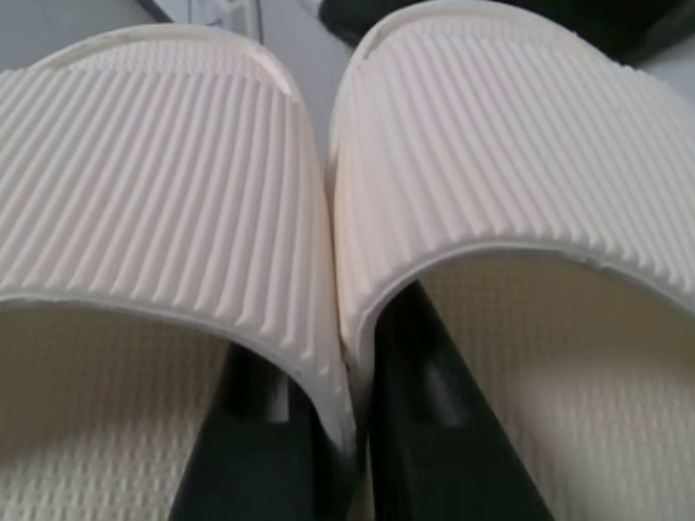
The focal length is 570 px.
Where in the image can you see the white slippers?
(310, 211)

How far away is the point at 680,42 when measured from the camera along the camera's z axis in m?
0.348

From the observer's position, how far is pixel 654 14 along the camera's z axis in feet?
1.123

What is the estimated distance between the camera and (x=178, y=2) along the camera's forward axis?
30.70 inches

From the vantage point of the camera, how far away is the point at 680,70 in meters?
0.353
